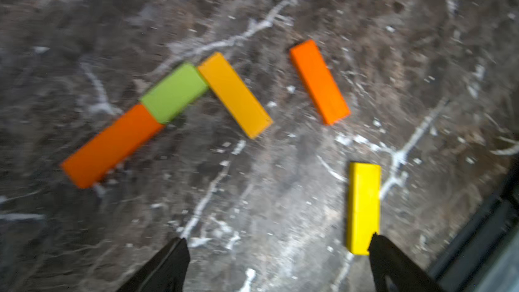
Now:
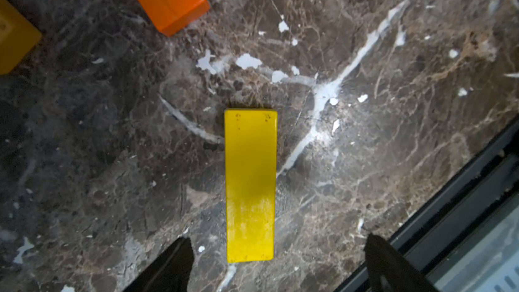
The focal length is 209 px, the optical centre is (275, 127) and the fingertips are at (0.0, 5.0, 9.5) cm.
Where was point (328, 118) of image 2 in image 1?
[400, 170]
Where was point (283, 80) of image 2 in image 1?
[376, 149]
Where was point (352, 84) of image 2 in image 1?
[411, 153]
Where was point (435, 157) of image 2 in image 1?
[461, 197]
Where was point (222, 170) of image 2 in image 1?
[345, 198]
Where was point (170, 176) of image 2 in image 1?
[317, 199]
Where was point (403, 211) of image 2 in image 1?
[447, 233]
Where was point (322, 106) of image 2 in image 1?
[396, 164]
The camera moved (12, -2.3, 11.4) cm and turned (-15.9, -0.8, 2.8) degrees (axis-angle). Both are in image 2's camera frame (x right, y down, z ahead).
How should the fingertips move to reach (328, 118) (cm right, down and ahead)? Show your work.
Same point in image 1: (400, 170)
Lens distortion: small
Corrected for the turn = (400, 170) rotated by (15.9, 0.8, -2.8) degrees = (403, 105)
Shift in x = 403 - 328 = 75 px
Pixels from centre = 403 - 275 = 128 px
Depth = (focal length * move right - pixels from centre * move ahead) / shift = (209 * 12 - 128 * 11.4) / 75 = (2508 - 1459.2) / 75 = 1048.8 / 75 = 14.0 cm
Right of the camera = (x - centre x) * depth / focal length = (328 - 275) * 14.0 / 209 = 3.6 cm
Down from the camera = (y - centre y) * depth / focal length = (118 - 127) * 14.0 / 209 = -0.6 cm
Offset = (right, down, depth) - fingertips = (3.6, -0.6, 14.0) - (0.0, 5.0, 9.5) = (3.6, -5.6, 4.5) cm
If I closed now, would that point be between the fingertips? no
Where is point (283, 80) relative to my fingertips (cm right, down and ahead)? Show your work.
Same point in image 1: (376, 149)
Lens distortion: small
Corrected for the turn = (376, 149) rotated by (15.9, 0.8, -2.8) degrees = (380, 85)
Shift in x = 380 - 283 = 97 px
Pixels from centre = 380 - 275 = 105 px
Depth = (focal length * move right - pixels from centre * move ahead) / shift = (209 * 12 - 105 * 11.4) / 97 = (2508 - 1197) / 97 = 1311 / 97 = 13.5 cm
Right of the camera ≈ 0.5 cm
Down from the camera ≈ -2.8 cm
Offset = (right, down, depth) - fingertips = (0.5, -2.8, 13.5) - (0.0, 5.0, 9.5) = (0.5, -7.8, 4.0) cm
If I closed now, would that point be between the fingertips? no
